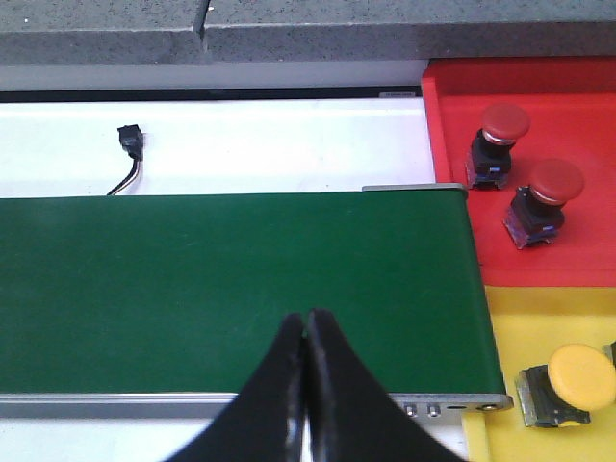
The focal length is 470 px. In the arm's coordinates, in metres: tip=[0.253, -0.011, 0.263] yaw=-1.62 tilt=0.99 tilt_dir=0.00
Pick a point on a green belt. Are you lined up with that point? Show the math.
Green belt: pixel (232, 290)
Going straight down, the gripper lands: below the picture
Offset right in the picture ≈ -0.067 m
Offset up in the picture ≈ 0.109 m
Picture right, in the arm's axes = (cos(yaw), sin(yaw)) = (cos(-1.62), sin(-1.62)) = (-0.049, -0.999)
Picture up, in the arm's axes = (-sin(yaw), cos(yaw)) = (0.999, -0.049)
Move = offset right * picture right + offset up * picture up = -0.067 * (-0.049, -0.999) + 0.109 * (0.999, -0.049) = (0.112, 0.062) m
Target = tip + move = (0.253, -0.011) + (0.112, 0.062) = (0.365, 0.051) m
Length of the move = sqrt(0.112^2 + 0.062^2) = 0.128 m
Lined up (within 0.02 m)? 0.128 >= 0.02, so no
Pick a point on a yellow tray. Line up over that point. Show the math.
Yellow tray: pixel (550, 328)
Going straight down, the gripper lands: below the picture
Offset right in the picture ≈ 0.162 m
Offset up in the picture ≈ 0.103 m
Picture right, in the arm's axes = (cos(yaw), sin(yaw)) = (cos(-1.62), sin(-1.62)) = (-0.049, -0.999)
Picture up, in the arm's axes = (-sin(yaw), cos(yaw)) = (0.999, -0.049)
Move = offset right * picture right + offset up * picture up = 0.162 * (-0.049, -0.999) + 0.103 * (0.999, -0.049) = (0.095, -0.167) m
Target = tip + move = (0.253, -0.011) + (0.095, -0.167) = (0.348, -0.178) m
Length of the move = sqrt(0.095^2 + (-0.167)^2) = 0.192 m
Lined up before the move (within 0.02 m)? 0.192 >= 0.02, so no
